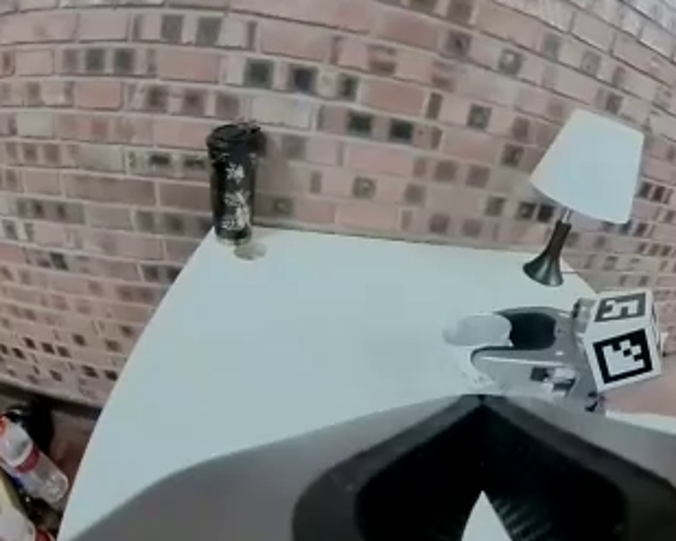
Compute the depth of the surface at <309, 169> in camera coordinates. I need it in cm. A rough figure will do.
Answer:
65 centimetres
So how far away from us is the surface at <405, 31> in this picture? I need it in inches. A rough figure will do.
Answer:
20 inches
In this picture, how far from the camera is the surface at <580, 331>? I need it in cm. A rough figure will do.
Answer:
26 centimetres
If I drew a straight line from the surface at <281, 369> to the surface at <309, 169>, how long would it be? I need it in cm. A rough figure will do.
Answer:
38 centimetres
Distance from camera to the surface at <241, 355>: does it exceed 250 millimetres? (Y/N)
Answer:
Y
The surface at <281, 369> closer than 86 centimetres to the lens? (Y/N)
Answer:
Y
